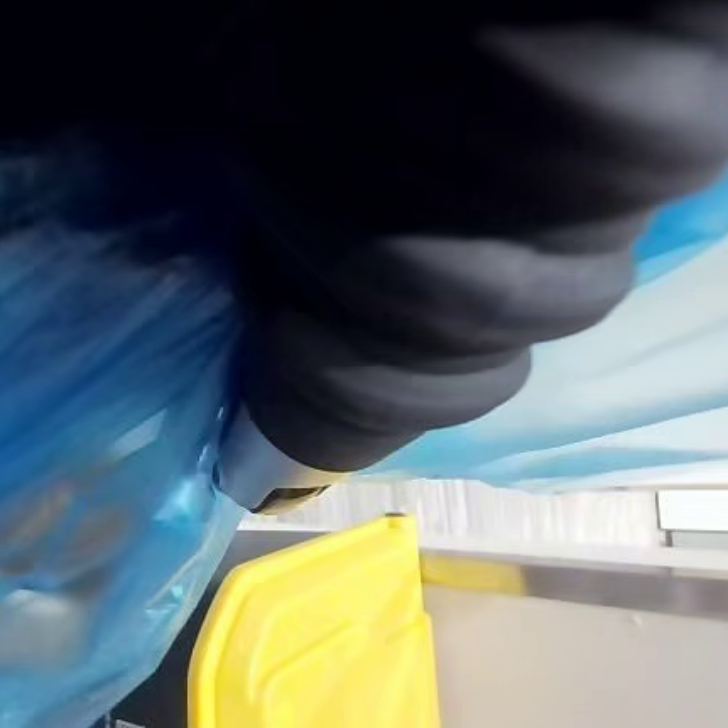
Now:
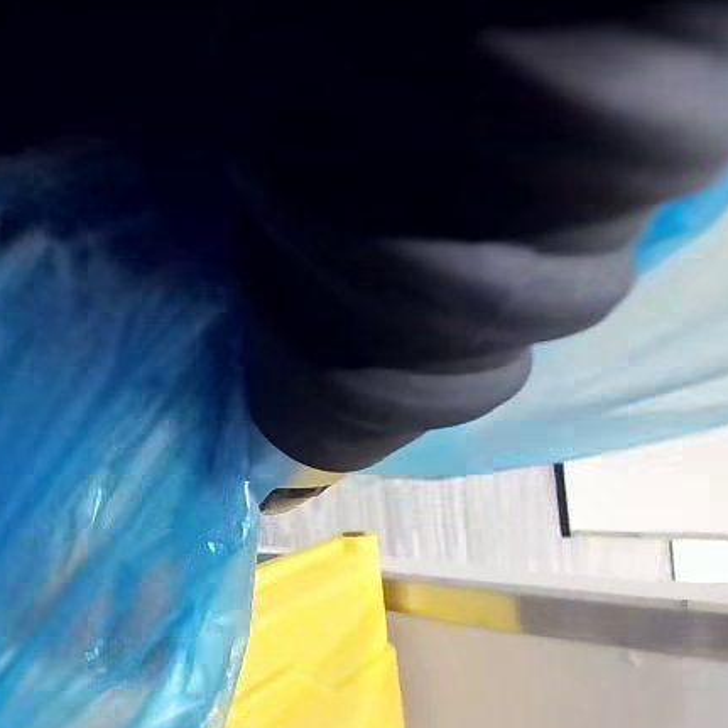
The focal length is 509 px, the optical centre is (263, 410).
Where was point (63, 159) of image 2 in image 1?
on the gripper
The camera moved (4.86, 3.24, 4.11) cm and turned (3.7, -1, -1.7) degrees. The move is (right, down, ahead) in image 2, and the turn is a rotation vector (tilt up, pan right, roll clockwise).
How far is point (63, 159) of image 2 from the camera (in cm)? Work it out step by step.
Match in image 1: it moves with the camera, so can't triangulate
Estimated depth: about 6.7 cm
